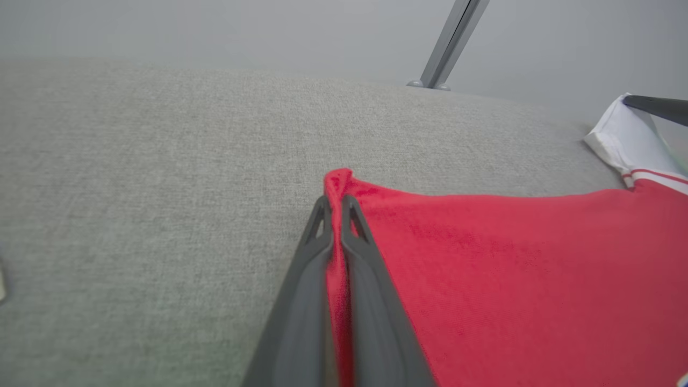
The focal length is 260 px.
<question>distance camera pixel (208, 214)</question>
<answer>12 cm or so.</answer>
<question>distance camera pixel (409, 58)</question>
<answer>53 cm or so.</answer>
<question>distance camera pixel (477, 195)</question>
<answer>16 cm or so.</answer>
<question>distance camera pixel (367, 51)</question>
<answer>51 cm or so.</answer>
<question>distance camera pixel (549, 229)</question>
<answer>15 cm or so.</answer>
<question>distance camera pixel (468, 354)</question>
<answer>10 cm or so.</answer>
